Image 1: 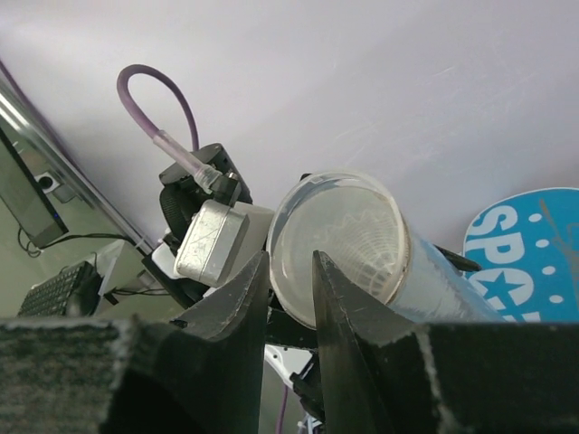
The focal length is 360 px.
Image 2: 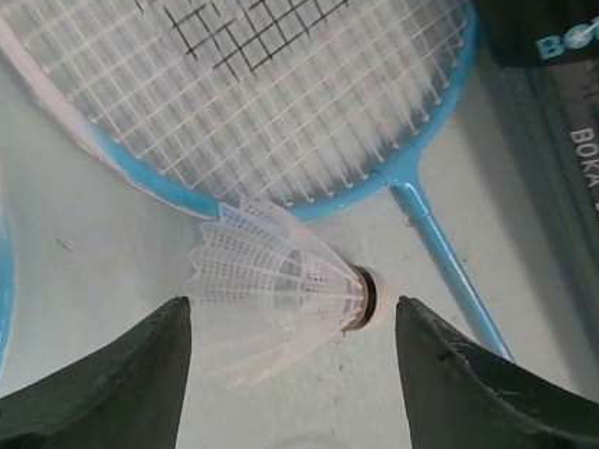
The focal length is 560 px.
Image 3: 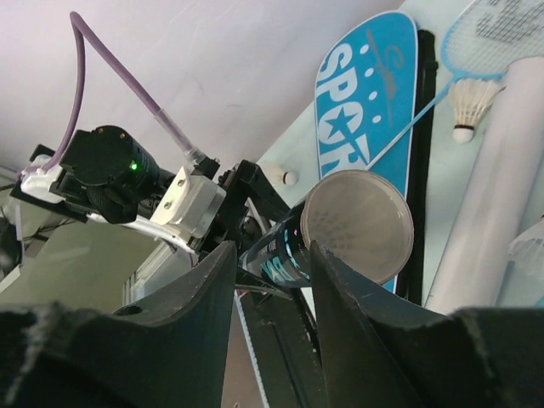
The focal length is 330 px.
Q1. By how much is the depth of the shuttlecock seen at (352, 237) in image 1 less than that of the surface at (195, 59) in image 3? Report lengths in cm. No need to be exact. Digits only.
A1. 56

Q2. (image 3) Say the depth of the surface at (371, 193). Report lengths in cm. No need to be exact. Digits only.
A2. 20

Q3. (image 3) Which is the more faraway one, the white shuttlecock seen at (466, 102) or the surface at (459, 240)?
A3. white shuttlecock seen at (466, 102)

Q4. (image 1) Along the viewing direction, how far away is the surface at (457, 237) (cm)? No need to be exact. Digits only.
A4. 79

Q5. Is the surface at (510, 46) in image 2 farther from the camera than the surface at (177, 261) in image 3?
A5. No

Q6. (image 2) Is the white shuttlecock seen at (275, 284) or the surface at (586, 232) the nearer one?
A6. white shuttlecock seen at (275, 284)

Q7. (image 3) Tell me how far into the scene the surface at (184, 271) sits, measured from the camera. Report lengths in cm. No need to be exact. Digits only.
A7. 89

